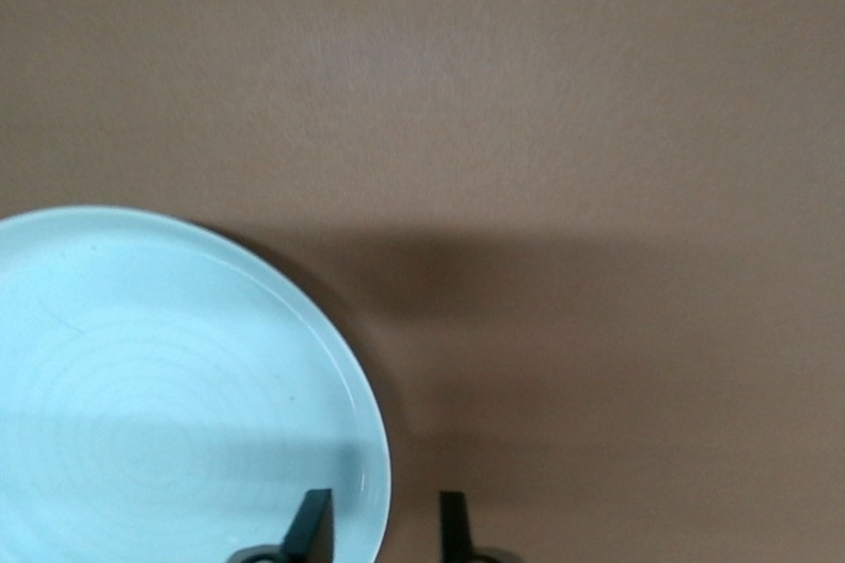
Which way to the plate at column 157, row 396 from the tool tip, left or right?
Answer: left
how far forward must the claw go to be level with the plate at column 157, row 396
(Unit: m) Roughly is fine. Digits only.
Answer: 0.05
